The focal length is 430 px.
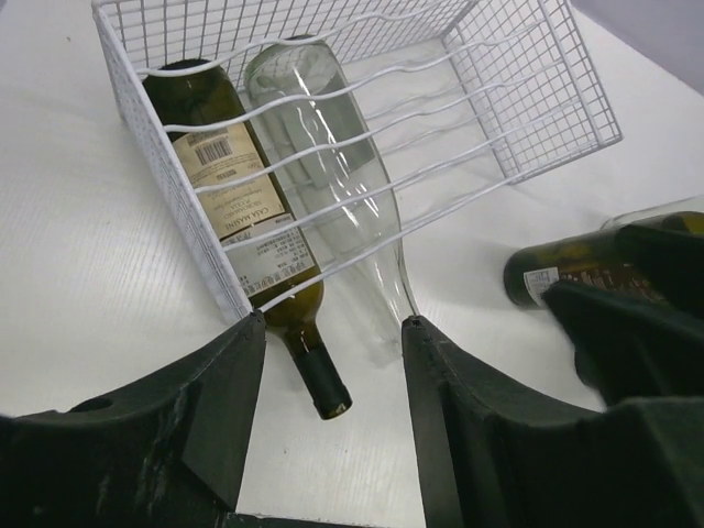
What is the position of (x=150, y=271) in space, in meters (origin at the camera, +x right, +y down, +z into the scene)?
(-0.171, 0.002, 0.357)

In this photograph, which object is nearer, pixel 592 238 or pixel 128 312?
pixel 128 312

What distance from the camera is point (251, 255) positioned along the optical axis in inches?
12.25

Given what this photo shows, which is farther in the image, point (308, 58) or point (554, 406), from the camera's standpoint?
point (308, 58)

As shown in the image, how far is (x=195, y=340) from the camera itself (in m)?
0.364

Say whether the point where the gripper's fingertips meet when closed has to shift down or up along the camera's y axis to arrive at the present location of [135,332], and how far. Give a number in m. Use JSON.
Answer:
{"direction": "down", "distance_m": 0.033}

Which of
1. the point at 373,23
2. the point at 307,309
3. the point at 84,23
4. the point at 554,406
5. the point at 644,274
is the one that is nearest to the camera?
the point at 554,406

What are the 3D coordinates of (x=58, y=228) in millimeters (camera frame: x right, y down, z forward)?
(-233, -32, 336)

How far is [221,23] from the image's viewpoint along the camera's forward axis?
0.378m

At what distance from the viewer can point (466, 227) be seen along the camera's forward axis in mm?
487

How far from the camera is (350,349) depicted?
41.6cm

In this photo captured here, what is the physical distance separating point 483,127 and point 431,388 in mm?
480

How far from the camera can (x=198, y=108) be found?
31.5 cm

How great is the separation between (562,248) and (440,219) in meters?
0.128

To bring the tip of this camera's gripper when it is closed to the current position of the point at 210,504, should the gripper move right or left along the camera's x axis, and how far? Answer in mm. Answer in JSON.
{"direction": "left", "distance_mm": 25}

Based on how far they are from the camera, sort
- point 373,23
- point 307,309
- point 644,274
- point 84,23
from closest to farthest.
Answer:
point 644,274
point 307,309
point 84,23
point 373,23

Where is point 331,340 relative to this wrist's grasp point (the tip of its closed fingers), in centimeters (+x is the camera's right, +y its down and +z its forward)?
(-1.6, 4.9, 26.0)

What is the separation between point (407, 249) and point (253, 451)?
244 mm

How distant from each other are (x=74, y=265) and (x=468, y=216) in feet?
1.268

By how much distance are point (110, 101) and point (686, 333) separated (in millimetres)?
420

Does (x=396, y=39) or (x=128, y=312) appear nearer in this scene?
(x=128, y=312)

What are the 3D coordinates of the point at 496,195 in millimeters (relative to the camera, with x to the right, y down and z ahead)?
(168, -88, 509)

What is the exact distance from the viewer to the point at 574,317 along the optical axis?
7.01 inches

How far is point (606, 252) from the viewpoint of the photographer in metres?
0.381

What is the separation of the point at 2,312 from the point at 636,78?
2.714 feet

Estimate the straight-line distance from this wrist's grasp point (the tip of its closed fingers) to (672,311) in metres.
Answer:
0.129

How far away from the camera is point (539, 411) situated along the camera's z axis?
67mm
